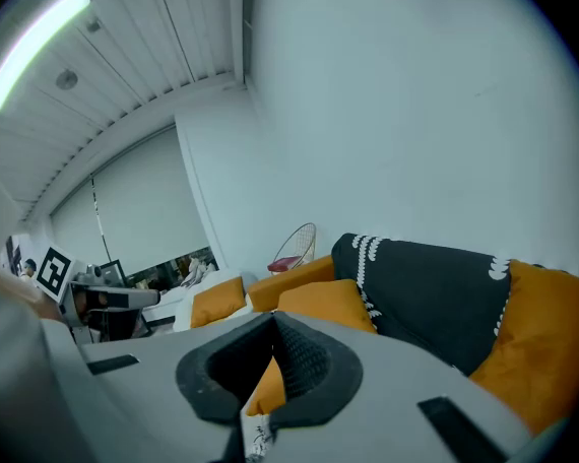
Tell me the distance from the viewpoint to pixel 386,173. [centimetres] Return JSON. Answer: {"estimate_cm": 51}
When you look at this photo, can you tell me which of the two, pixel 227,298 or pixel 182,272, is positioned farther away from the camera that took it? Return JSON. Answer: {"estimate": "pixel 182,272"}
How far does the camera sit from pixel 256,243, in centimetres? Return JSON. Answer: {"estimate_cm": 162}
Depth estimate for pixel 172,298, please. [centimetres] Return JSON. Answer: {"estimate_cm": 154}
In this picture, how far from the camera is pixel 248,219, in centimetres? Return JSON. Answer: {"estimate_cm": 160}
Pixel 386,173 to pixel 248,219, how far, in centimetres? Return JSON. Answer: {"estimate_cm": 135}
